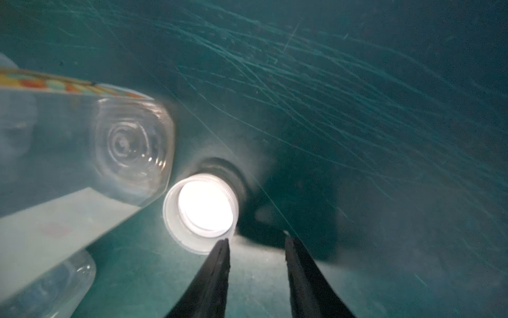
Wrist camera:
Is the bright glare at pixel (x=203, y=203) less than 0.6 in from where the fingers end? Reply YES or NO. NO
